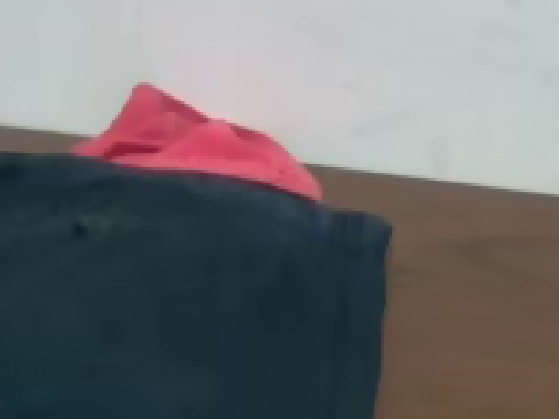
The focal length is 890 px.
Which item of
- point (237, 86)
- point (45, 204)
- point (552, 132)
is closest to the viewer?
point (45, 204)

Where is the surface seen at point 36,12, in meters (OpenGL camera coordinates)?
(-0.153, 0.127, -0.636)

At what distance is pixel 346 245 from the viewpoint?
0.48 metres

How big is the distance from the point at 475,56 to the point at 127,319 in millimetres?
320

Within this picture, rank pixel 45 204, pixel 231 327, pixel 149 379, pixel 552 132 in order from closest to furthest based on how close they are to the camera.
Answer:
pixel 149 379, pixel 231 327, pixel 45 204, pixel 552 132

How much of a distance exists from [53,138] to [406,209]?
0.26 metres

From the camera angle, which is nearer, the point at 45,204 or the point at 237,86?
the point at 45,204

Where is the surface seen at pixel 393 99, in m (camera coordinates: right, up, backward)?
(0.077, 0.072, -0.599)

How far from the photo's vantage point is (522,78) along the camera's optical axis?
571mm

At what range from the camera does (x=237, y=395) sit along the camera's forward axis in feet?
1.11

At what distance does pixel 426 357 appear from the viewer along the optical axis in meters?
0.42

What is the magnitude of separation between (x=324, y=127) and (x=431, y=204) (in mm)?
94

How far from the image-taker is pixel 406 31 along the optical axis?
57.8cm

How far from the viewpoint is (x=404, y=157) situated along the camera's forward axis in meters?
0.61

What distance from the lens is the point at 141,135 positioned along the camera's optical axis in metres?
0.60

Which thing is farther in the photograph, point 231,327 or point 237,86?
point 237,86

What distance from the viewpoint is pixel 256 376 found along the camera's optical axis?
0.35m

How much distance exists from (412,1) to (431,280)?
7.43 inches

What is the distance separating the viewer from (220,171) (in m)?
0.56

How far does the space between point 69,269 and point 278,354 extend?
88 mm

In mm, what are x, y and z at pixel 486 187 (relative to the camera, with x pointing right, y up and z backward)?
(143, 15, -605)

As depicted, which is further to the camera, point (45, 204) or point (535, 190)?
point (535, 190)

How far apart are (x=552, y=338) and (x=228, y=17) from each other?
303 millimetres
